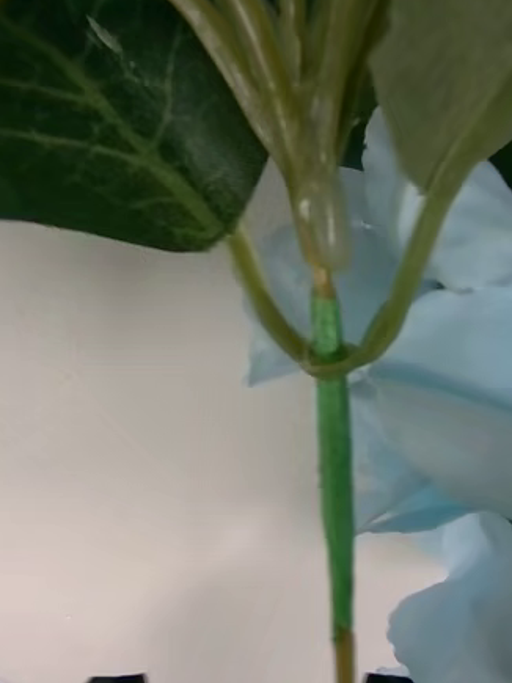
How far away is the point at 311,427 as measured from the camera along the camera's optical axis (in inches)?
5.18

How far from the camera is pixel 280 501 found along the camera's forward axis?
14.2 centimetres

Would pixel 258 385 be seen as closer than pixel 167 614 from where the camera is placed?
Yes

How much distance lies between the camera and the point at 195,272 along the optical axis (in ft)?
0.389

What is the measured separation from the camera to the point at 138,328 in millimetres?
125

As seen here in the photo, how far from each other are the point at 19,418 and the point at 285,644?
0.313ft

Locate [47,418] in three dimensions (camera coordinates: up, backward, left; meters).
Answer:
(-0.018, -0.138, 0.047)

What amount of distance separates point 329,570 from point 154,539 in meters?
0.045

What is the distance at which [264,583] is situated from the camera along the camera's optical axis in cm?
15.5

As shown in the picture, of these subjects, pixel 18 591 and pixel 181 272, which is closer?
pixel 181 272

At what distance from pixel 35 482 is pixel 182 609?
0.054 m

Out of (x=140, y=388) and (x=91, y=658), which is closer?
(x=140, y=388)

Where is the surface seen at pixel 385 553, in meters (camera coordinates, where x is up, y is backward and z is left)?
(-0.052, -0.147, -0.032)

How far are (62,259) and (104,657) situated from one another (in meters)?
0.125

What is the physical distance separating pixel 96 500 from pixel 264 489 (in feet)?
0.137

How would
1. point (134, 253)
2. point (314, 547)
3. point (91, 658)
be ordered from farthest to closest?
point (91, 658), point (314, 547), point (134, 253)

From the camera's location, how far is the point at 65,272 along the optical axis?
122mm

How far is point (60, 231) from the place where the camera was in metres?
0.118

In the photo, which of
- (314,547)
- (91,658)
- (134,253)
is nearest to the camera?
(134,253)

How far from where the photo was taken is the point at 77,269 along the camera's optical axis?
0.397ft

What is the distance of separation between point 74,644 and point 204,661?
39mm

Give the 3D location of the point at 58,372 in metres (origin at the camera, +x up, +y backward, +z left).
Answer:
(-0.007, -0.132, 0.042)

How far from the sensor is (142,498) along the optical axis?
0.146m
